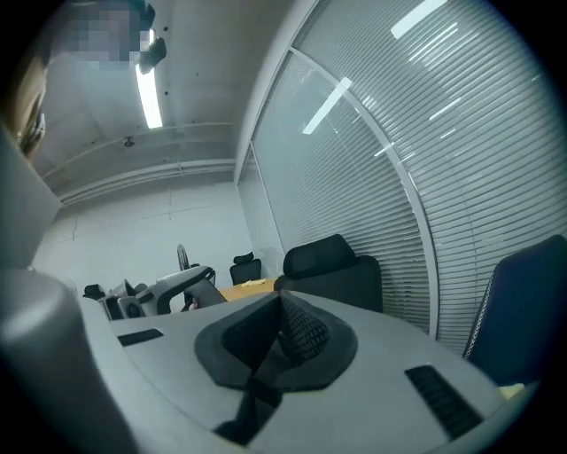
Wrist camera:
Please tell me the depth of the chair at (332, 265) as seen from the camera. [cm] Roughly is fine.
approximately 60 cm
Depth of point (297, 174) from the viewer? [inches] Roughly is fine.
approximately 37 in
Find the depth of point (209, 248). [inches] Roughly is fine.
approximately 82 in
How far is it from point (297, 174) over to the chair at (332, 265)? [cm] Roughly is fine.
approximately 66 cm
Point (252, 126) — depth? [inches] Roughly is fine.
approximately 56 in
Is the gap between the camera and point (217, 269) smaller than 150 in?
yes
